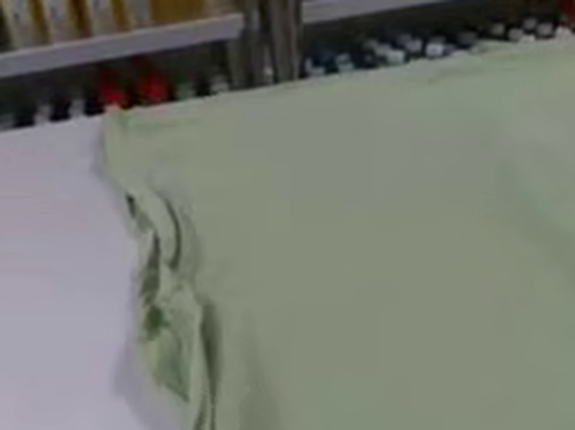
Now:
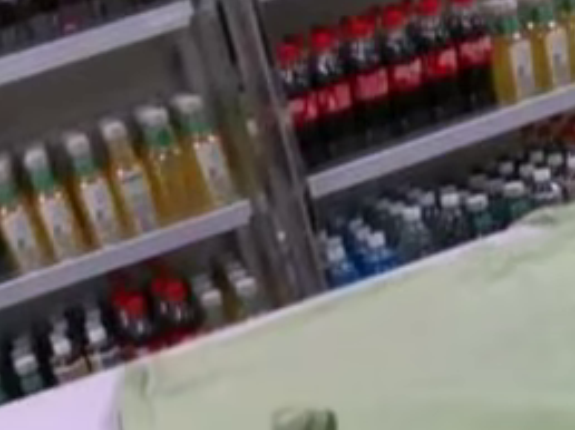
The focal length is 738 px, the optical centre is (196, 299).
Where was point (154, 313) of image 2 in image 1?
hidden
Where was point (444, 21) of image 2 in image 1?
out of view
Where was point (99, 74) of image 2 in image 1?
out of view
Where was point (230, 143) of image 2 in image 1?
out of view
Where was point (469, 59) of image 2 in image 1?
out of view
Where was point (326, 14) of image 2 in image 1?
out of view
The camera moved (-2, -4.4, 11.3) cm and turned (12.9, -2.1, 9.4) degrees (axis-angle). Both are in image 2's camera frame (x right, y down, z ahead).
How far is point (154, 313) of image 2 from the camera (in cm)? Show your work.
In image 1: hidden, so can't triangulate
Depth by eye: about 139.9 cm
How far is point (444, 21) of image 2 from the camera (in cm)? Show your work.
In image 1: out of view, so can't triangulate
Depth by eye: about 136.2 cm
